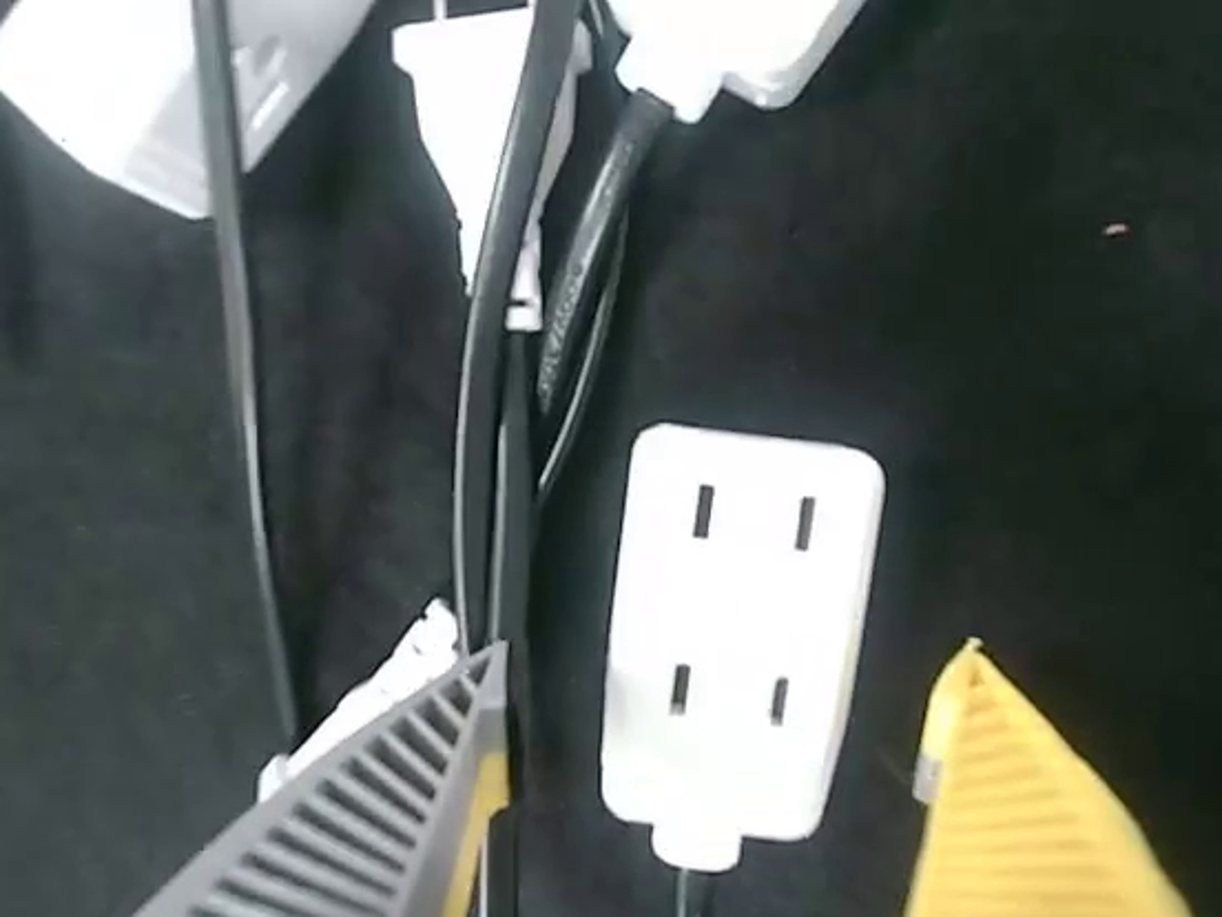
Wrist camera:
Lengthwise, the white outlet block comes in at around 5.6 cm.
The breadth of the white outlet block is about 2.9 cm.
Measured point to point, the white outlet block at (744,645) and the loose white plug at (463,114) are 7.5 cm apart.
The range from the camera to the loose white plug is 12.7 cm.
